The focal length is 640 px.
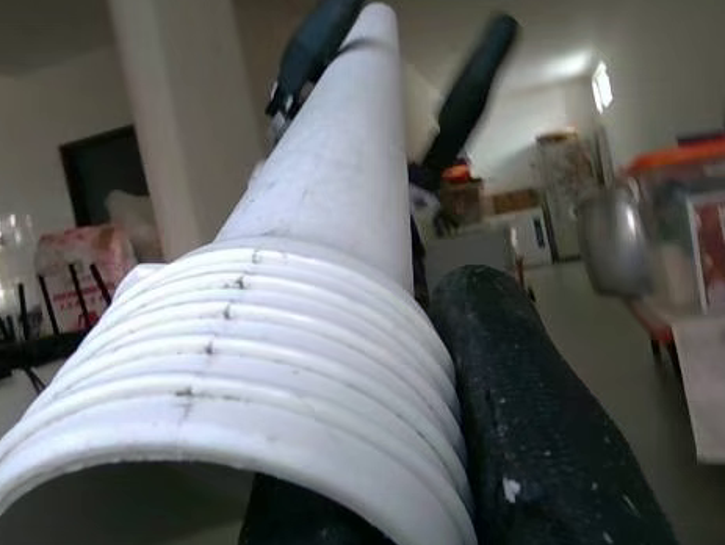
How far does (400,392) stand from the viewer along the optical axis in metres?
0.064

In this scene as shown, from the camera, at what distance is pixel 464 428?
0.067 metres

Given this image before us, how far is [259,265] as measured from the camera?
66 mm

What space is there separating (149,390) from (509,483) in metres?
0.035

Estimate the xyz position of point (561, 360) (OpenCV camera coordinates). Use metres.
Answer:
(0.021, 0.009, 0.068)

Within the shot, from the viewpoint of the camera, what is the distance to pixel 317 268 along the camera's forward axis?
0.067 m

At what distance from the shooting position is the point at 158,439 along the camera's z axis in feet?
0.200

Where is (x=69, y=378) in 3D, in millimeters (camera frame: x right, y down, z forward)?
(-31, 11, 68)

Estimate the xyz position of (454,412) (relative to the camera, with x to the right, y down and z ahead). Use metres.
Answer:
(0.010, 0.014, 0.067)

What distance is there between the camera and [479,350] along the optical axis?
0.228ft

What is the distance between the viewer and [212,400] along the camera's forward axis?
0.062m

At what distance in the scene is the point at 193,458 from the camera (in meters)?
0.062

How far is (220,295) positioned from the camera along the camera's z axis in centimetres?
6.5
